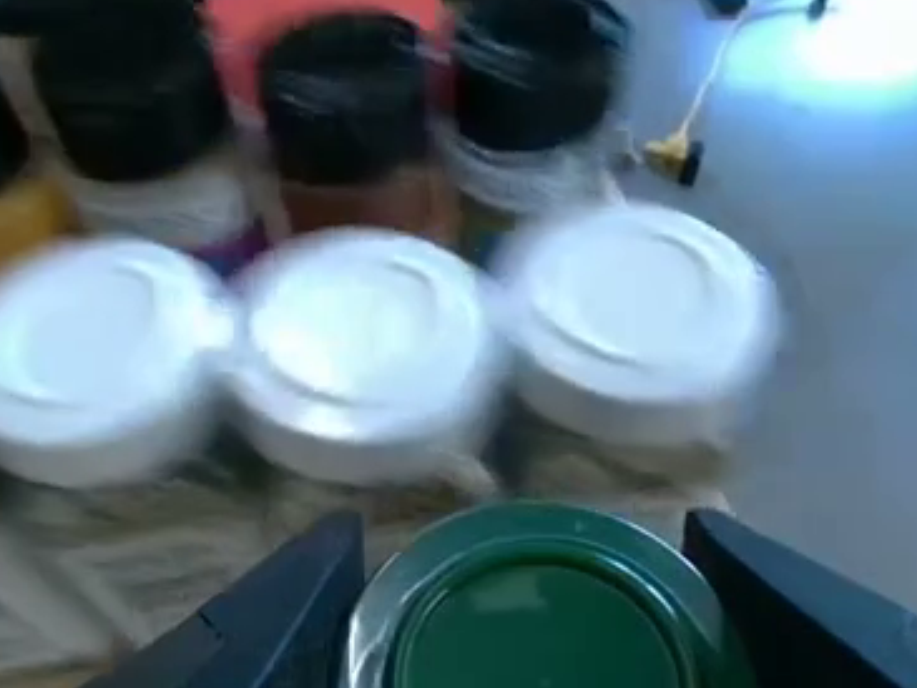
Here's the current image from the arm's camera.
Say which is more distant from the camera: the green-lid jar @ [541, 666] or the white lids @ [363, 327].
white lids
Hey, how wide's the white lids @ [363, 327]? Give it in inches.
1.6
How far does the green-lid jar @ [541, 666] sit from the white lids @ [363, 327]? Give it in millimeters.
66
